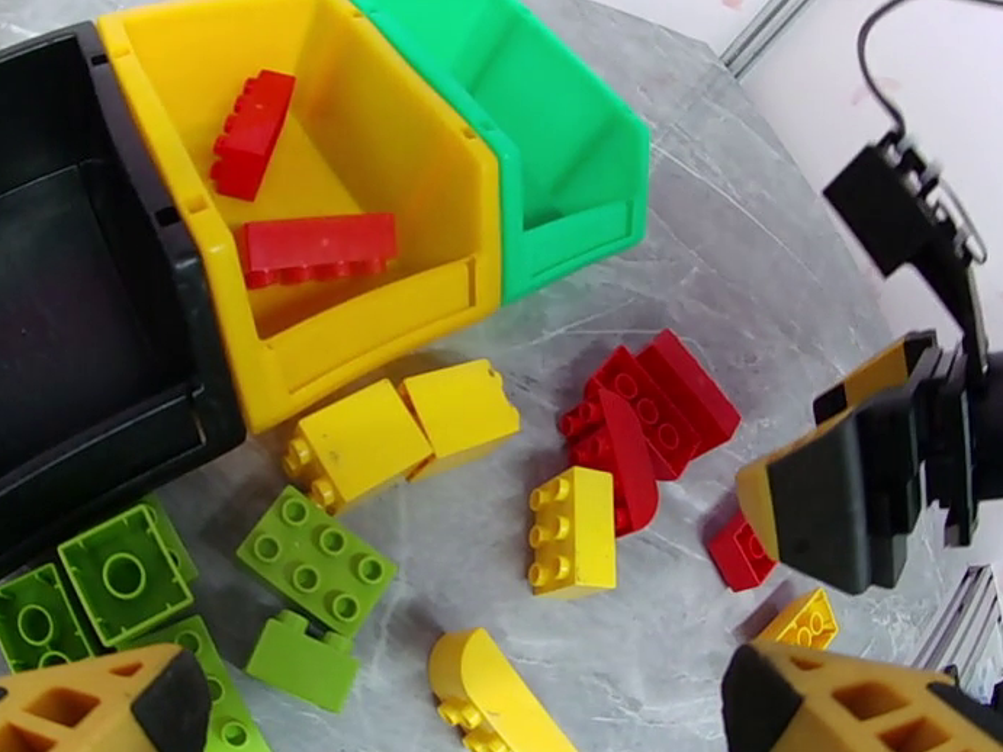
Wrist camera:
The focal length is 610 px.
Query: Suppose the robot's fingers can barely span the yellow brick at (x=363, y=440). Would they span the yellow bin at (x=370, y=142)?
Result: No
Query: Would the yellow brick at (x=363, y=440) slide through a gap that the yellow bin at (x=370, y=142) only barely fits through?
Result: Yes
